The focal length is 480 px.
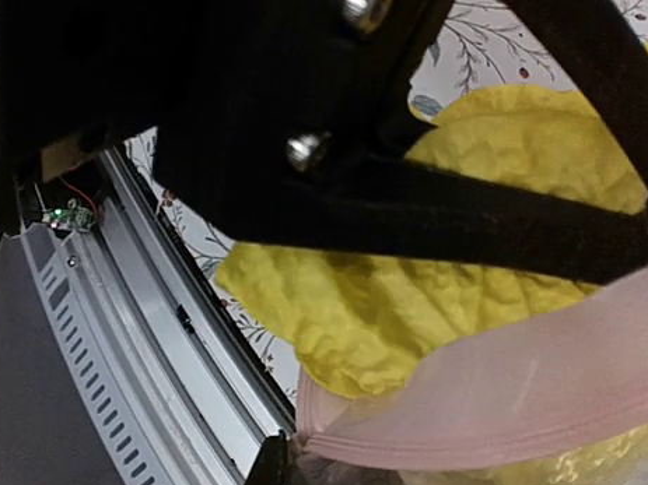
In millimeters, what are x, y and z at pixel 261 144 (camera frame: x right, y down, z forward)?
(-8, -13, 60)

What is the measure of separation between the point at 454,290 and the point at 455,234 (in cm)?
1.2

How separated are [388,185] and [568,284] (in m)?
0.031

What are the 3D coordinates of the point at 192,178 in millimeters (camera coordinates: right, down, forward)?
(-19, -9, 67)

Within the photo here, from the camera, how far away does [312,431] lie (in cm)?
8.4

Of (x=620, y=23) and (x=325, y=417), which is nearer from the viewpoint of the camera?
(x=620, y=23)

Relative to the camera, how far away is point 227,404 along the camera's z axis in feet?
0.911

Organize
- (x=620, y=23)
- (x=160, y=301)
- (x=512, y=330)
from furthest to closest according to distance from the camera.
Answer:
(x=160, y=301) > (x=512, y=330) > (x=620, y=23)

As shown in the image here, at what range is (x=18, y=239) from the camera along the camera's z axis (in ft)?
1.296

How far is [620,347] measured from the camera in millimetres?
55

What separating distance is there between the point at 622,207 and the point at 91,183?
39.0cm

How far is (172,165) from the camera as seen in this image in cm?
6.9

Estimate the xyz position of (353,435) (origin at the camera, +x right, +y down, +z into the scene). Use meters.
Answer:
(0.005, 0.032, 0.075)

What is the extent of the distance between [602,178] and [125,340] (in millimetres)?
320

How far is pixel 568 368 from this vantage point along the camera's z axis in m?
0.057

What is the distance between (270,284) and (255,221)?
17 millimetres

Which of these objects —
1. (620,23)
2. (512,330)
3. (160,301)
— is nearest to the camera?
(620,23)

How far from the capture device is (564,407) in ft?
0.183

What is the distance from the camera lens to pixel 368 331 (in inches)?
2.92

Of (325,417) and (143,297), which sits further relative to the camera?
(143,297)

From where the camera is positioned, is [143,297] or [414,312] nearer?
[414,312]

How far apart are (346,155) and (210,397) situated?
0.252 m

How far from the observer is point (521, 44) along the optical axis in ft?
0.887
